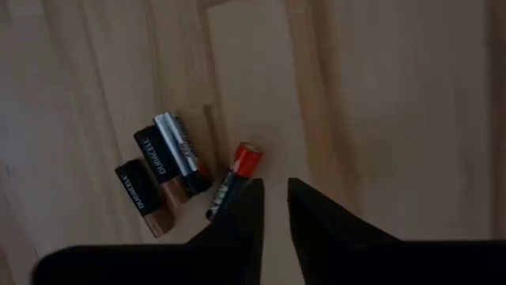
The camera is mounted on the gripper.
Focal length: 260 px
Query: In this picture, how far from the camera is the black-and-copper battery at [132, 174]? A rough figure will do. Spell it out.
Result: Fifteen centimetres
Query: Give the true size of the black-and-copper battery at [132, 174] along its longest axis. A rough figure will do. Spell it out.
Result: Five centimetres
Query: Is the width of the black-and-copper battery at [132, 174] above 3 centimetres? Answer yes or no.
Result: No
